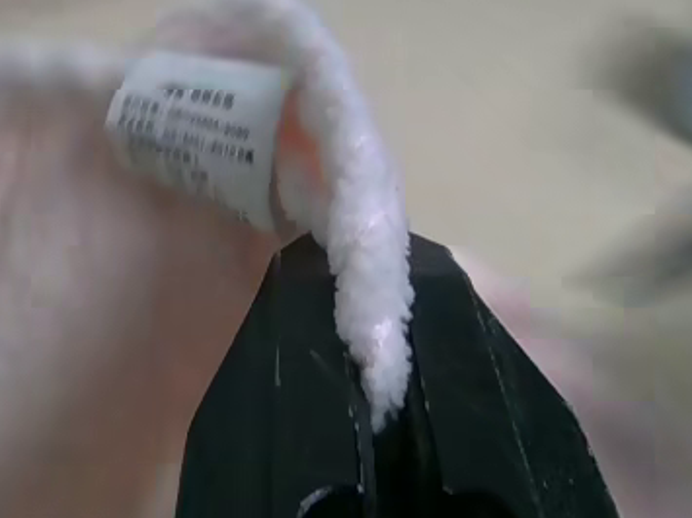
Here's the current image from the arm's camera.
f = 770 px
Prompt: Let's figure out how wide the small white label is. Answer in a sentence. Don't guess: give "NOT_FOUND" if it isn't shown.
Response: The breadth of the small white label is about 0.7 inches.

